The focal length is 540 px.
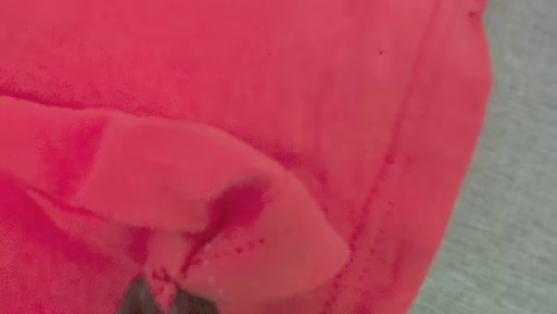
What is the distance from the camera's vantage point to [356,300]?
0.134m

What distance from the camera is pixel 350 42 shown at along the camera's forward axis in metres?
0.160

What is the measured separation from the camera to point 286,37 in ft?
0.519

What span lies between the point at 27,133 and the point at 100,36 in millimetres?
38

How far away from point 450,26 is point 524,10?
36mm

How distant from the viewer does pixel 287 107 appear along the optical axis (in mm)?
149

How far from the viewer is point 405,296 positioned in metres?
0.140

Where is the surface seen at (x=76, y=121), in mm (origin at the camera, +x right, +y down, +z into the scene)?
(-50, -9, 129)

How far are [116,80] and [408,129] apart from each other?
0.261 feet

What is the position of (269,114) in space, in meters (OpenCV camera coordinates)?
(-0.003, -0.011, 0.148)

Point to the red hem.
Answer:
(219, 217)

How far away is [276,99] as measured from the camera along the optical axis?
15.0 cm

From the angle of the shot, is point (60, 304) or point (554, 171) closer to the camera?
point (60, 304)

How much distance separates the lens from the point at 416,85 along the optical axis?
0.158 m

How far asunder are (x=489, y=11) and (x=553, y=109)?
3.6 centimetres

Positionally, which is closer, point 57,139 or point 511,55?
point 57,139

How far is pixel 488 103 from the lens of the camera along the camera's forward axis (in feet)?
0.556
